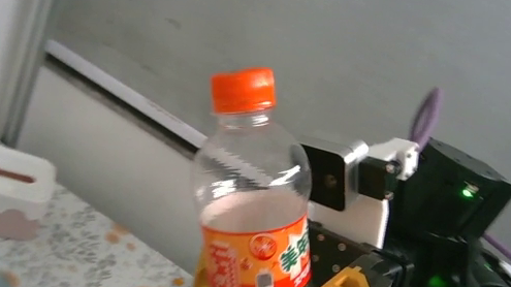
Query: Measure the orange cap at pixel (243, 91) for me, longest side. Give it in inches.
Result: 1.1
Query: What width must the gripper clear to close on the orange cap at pixel (243, 91) in inches?
Result: 0.7
Query: distance from camera to the bottle at pixel (252, 172) in inches?
Result: 7.6
Query: Quick one: depth of the orange cap at pixel (243, 91) in inches?
Result: 7.3
